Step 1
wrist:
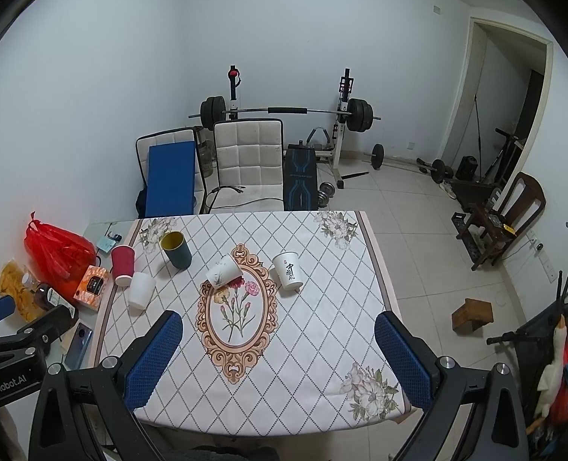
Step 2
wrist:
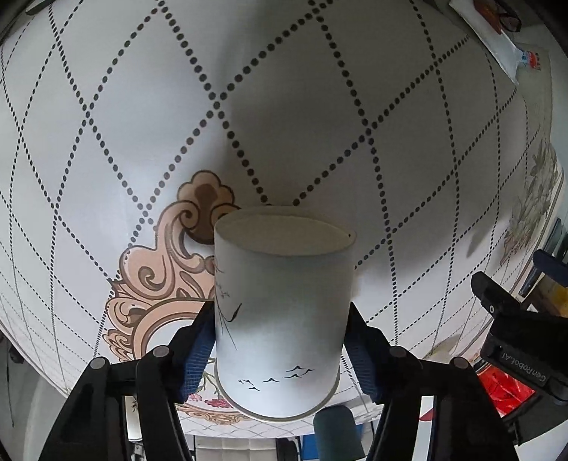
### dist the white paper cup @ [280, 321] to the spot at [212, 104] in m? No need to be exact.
Approximately 0.1 metres

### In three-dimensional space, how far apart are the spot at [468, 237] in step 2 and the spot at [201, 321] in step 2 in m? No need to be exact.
Approximately 0.2 metres

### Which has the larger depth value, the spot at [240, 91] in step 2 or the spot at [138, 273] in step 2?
The spot at [138, 273] in step 2

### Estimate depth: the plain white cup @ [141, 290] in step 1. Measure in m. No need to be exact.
Approximately 0.5 metres

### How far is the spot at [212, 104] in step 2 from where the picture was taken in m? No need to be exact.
Approximately 0.1 metres

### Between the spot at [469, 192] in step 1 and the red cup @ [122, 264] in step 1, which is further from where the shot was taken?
The spot at [469, 192] in step 1

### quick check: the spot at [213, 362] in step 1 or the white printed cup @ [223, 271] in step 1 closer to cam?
The spot at [213, 362] in step 1

